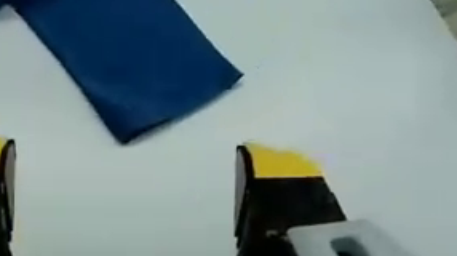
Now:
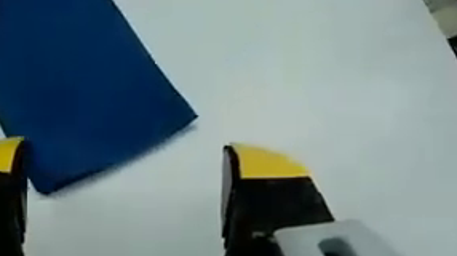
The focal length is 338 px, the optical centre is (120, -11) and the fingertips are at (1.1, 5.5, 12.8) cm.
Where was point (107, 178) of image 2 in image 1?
[172, 127]
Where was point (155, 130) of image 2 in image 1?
[210, 88]
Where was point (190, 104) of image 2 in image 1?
[237, 68]
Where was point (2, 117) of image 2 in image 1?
[86, 87]
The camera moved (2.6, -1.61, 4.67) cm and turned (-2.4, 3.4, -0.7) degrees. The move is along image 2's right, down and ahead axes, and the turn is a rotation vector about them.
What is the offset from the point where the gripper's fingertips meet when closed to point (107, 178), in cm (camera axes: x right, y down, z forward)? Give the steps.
Match in image 1: (172, 127)
Lens distortion: too large to triangulate
Depth ≈ 14.3 cm
Right of the camera ≈ -0.6 cm
Down from the camera ≈ 9.0 cm
From the fingertips = (right, down, depth) - fingertips = (-0.6, 9.0, 14.3) - (1.1, 5.5, 12.8) = (-1.7, 3.5, 1.5) cm
Between the fingers? no
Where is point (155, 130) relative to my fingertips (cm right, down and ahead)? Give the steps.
Match in image 1: (210, 88)
Lens distortion: large, but it mostly cancels out here
With the camera's turn undone = (210, 88) rotated by (2.4, -3.4, 0.7) degrees = (187, 73)
Disparity in y = 73 - 130 = -57 px
Pixels from centre = 73 - (-11) = 84 px
Depth = (focal length * move down - pixels from centre * move ahead) / disparity = (338 * (-1.61) - 84 * 4.67) / (-57) = (-544.18 - 392.28) / (-57) = -936.46 / (-57) = 16.4 cm
Right of the camera ≈ 1.8 cm
Down from the camera ≈ 7.3 cm
From the fingertips = (right, down, depth) - fingertips = (1.8, 7.3, 16.4) - (1.1, 5.5, 12.8) = (0.7, 1.8, 3.6) cm
Between the fingers? no
